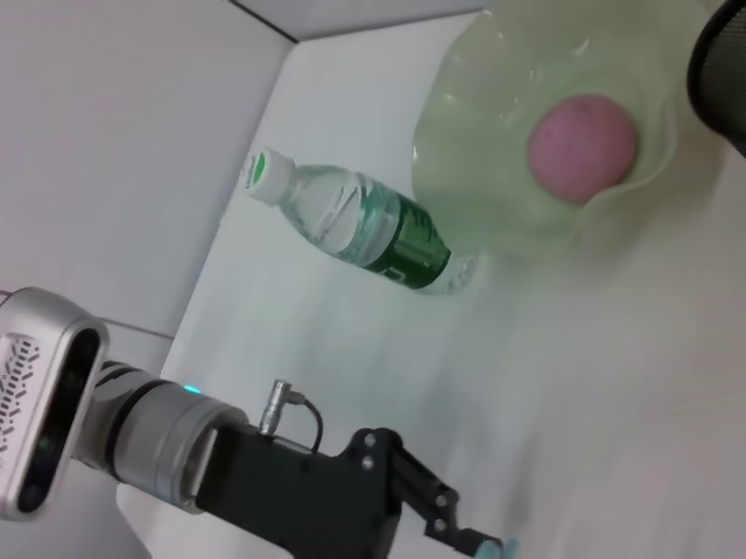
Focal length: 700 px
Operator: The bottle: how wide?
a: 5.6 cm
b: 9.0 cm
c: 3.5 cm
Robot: a: 5.6 cm
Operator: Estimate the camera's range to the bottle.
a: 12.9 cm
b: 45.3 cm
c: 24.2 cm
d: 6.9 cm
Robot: b: 45.3 cm
